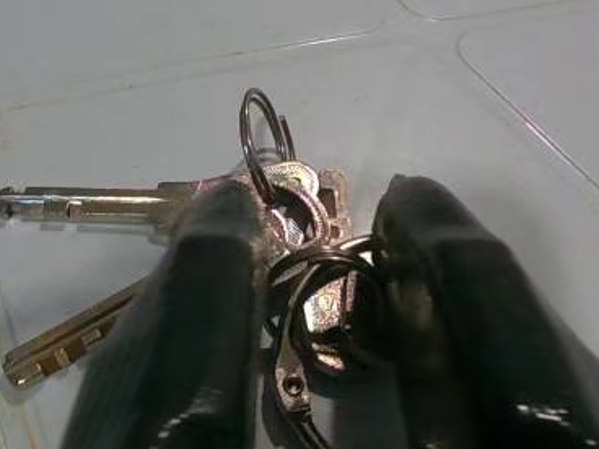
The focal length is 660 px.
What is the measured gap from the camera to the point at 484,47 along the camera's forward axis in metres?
0.163

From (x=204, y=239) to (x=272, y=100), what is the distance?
6.6 centimetres

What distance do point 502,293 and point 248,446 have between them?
0.103ft

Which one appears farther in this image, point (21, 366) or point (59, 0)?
point (59, 0)

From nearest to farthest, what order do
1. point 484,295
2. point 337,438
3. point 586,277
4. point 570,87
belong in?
point 484,295
point 337,438
point 586,277
point 570,87

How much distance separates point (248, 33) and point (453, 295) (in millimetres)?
104

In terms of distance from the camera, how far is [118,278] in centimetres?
11.2

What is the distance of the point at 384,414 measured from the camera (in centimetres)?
10.1

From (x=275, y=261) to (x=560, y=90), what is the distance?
85 mm

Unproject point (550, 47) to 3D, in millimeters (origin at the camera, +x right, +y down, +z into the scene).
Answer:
(63, -45, 166)

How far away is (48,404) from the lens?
100 millimetres

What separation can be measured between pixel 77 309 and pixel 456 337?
2.58 inches

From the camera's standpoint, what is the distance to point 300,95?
0.145 metres

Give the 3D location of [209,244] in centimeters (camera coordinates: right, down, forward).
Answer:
(-1.1, 0.2, 8.2)

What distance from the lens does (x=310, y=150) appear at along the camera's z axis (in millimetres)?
133

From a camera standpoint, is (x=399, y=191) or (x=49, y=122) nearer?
(x=399, y=191)

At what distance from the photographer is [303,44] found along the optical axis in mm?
157

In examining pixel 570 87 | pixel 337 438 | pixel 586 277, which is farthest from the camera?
pixel 570 87

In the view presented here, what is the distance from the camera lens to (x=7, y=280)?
11.1 cm

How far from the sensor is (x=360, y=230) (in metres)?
0.126

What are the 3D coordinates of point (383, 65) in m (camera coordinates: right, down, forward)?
(0.020, -0.038, 0.155)

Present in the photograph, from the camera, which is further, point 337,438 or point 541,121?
point 541,121
